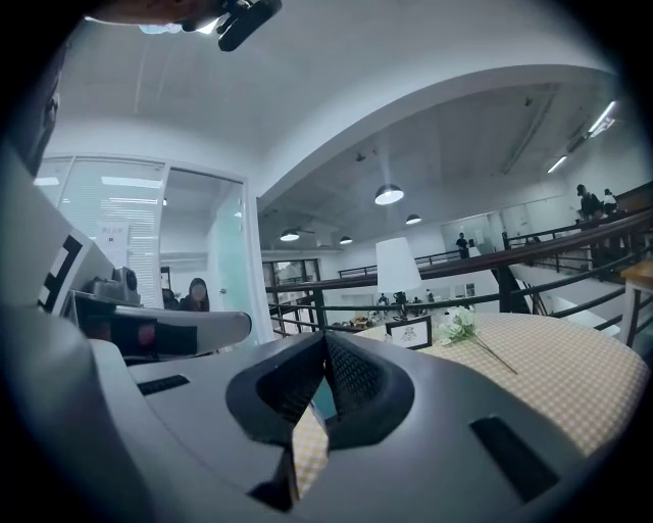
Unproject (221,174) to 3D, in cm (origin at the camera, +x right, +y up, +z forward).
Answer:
(-122.4, 96.6, 142.6)

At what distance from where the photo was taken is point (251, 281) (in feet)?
5.100

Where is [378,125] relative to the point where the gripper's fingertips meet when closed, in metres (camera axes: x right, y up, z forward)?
(0.393, 1.106, 0.854)

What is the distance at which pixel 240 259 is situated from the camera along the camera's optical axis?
1653mm

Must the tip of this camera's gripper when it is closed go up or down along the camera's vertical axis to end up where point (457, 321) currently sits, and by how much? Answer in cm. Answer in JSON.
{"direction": "down", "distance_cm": 14.8}

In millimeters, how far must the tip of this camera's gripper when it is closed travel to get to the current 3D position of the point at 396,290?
413

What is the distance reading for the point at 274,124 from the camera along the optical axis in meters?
1.657

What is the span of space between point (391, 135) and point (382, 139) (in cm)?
17.6

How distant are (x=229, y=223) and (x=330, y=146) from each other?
1.393 m

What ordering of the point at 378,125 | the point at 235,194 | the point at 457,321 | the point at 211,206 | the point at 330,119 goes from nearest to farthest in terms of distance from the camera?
the point at 457,321 → the point at 378,125 → the point at 330,119 → the point at 211,206 → the point at 235,194

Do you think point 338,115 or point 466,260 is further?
point 338,115

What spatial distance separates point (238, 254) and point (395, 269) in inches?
69.71

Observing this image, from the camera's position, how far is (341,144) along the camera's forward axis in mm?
1159

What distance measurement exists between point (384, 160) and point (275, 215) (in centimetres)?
327.6

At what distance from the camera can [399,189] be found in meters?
2.227

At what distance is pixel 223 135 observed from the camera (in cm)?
143.5

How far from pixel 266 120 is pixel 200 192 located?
140.6cm

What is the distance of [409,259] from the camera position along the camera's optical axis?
1.536ft

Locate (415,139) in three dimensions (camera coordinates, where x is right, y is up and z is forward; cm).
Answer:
(159.6, 219.3, 219.4)

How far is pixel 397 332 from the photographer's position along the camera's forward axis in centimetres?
44.0

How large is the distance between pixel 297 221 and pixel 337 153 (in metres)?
3.679

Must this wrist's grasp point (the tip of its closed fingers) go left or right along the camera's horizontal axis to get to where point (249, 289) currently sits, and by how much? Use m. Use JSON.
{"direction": "left", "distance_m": 0.853}

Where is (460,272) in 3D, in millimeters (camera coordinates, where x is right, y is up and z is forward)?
(707, -73, 679)

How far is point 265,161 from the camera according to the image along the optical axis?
1.755 m

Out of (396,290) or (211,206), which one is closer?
(396,290)

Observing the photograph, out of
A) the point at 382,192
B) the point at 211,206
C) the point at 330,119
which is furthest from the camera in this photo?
the point at 382,192

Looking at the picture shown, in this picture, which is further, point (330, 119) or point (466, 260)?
point (330, 119)
